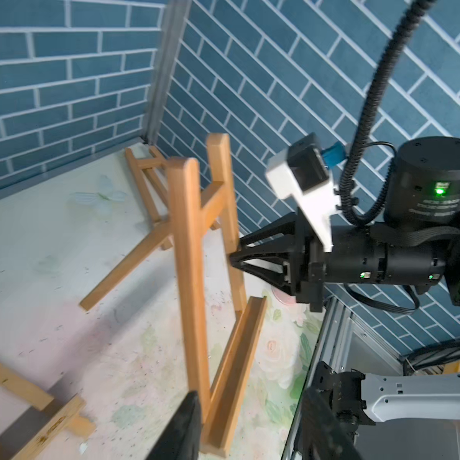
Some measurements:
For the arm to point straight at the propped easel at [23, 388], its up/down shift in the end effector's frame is 23.5cm down.
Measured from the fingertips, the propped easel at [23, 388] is 42.8cm away.
